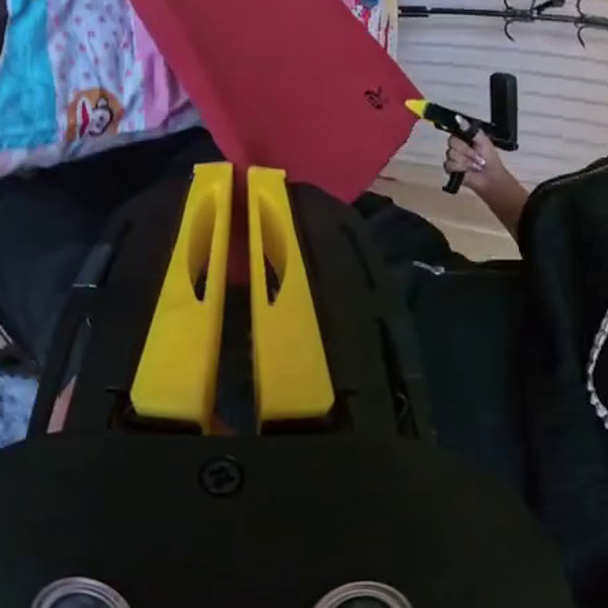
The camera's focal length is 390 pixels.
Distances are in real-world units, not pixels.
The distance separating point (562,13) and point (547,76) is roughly 0.40 m.
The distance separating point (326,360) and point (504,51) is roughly 2.52 m.
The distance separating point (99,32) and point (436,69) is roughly 2.34 m.
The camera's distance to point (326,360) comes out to 0.08 m.
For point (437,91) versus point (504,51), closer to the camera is point (504,51).
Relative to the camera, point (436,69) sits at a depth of 2.02 m.
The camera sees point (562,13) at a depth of 1.43 m.
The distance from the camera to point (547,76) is 1.79 m.
